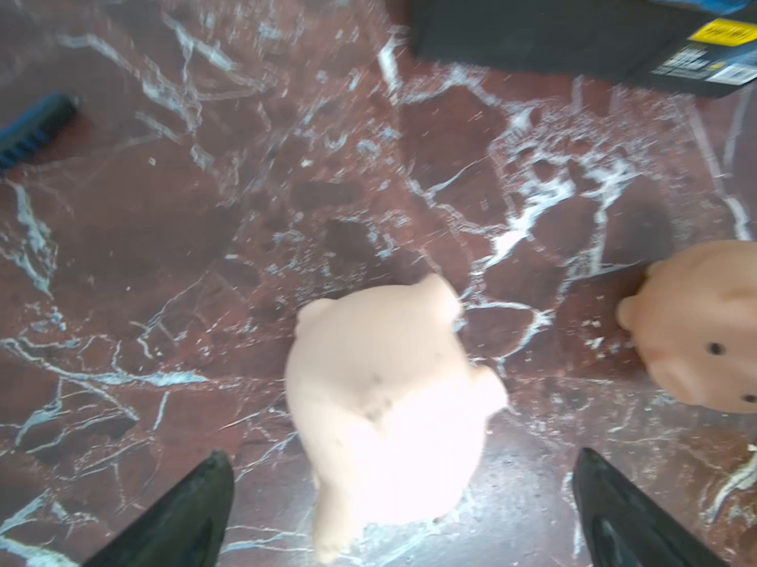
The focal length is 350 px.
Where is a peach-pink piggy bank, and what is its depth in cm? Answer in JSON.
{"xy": [731, 315], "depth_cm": 21.1}
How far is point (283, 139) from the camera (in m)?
0.255
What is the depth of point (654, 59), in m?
0.288
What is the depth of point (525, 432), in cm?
26.7
